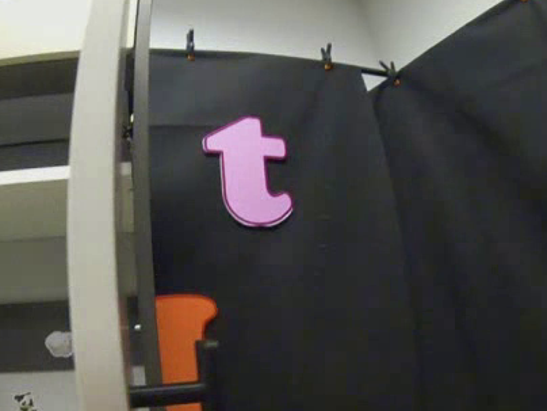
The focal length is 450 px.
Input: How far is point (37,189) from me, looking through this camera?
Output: 29.4cm
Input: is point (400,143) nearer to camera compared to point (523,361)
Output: No
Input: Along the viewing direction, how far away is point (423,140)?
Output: 72.4cm
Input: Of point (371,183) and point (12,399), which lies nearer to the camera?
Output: Point (12,399)
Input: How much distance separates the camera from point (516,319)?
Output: 50.9cm
